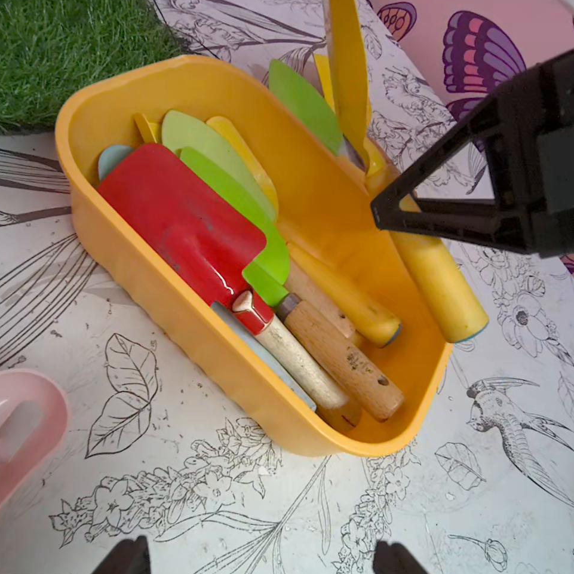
Vertically, in the tool's frame, how far is it from the tool tip's line to the yellow blade at [340, 15] (mm)? up 132 millimeters
How much should the hand move in the plane perpendicular to the gripper's axis to point right at the red shovel at [189, 224] (mm)? left 40 millimeters, up 41 millimeters
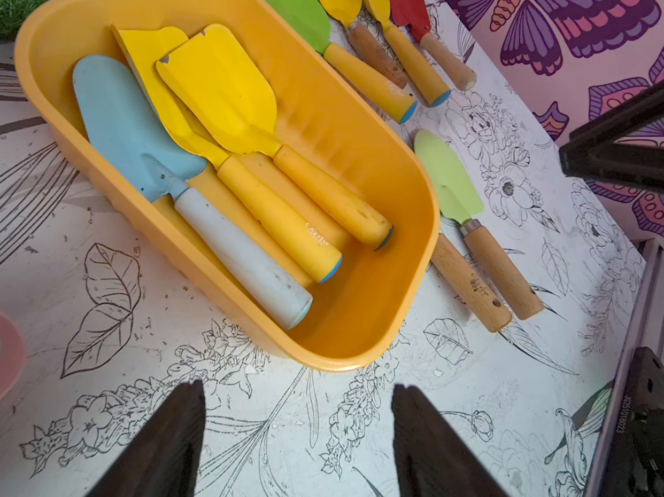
Vertically, in the tool's frame, how far is it from the tool tip's line to the blue shovel at [130, 139] (mm)? up 24 millimeters
How much should the hand move in the plane perpendicular to the gripper's axis to point right at the yellow shovel at [208, 70] (mm)? left 64 millimeters, up 51 millimeters
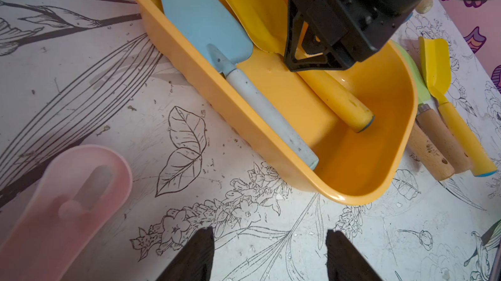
Vertically, in the tool's frame, how far is it from the tool tip's line to the yellow shovel at [433, 48] (mm)? up 35 millimeters
